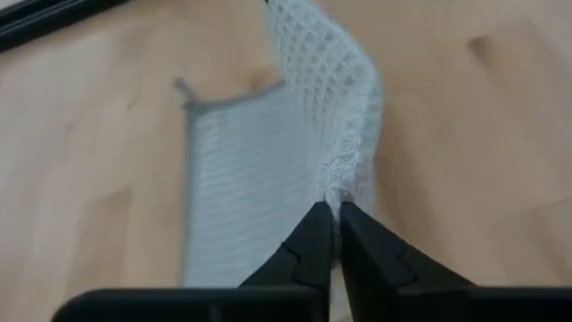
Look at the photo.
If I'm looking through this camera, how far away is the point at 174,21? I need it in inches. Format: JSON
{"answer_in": 15.5}

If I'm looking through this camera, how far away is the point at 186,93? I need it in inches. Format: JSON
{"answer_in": 12.7}

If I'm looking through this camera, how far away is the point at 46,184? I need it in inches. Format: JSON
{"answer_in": 12.6}

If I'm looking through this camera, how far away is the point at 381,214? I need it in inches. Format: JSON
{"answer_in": 8.1}

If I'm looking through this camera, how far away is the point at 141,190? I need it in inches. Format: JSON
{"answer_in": 11.0}

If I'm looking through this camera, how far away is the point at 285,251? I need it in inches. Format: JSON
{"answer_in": 2.8}

